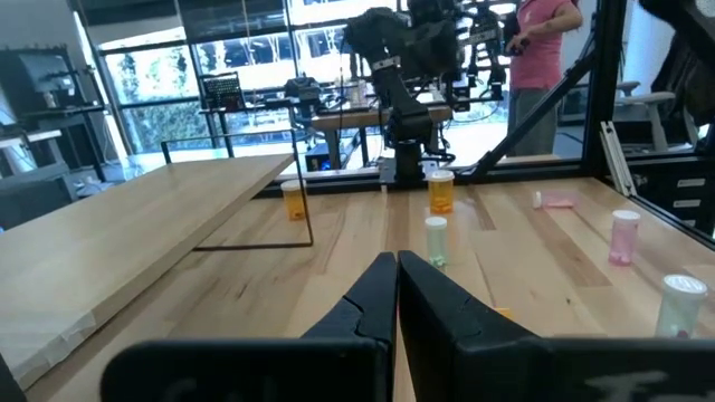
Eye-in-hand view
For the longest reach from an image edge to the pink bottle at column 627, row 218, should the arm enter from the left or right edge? left
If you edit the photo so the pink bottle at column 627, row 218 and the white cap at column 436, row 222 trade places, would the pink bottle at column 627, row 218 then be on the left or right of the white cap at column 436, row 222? left
